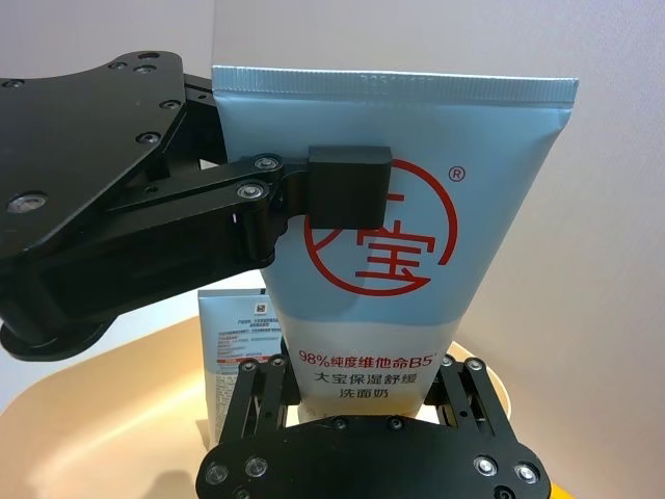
<question>Distance of the light-blue squeeze tube seen at <395, 177> from camera < 5.4cm? Answer yes or no.</question>
<answer>no</answer>
<question>I need to know if the spot at pixel <310, 451> is closer than 20cm to the camera. Answer yes or no.</question>
<answer>yes</answer>
<question>What's the straight distance from the spot at pixel <574, 132> over to the spot at pixel <228, 238>? I need it in cm. Roughly is fine.</question>
<answer>31cm</answer>
<question>What's the range from the camera to the spot at pixel <564, 339>? I need it in cm. Roughly is fine.</question>
<answer>35cm</answer>
